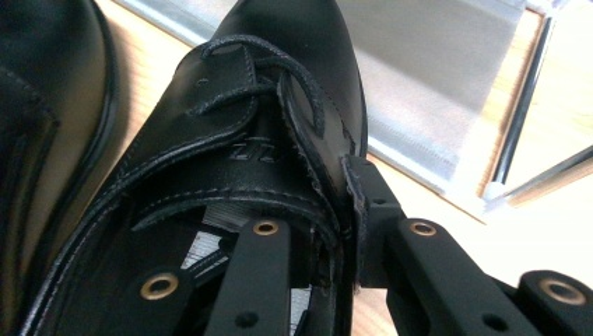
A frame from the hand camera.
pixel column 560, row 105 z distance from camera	0.25 metres
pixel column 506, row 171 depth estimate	0.20 metres
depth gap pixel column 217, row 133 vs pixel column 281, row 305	0.04 metres
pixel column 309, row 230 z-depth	0.08 metres
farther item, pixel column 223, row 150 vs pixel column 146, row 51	Pixel column 146, row 51
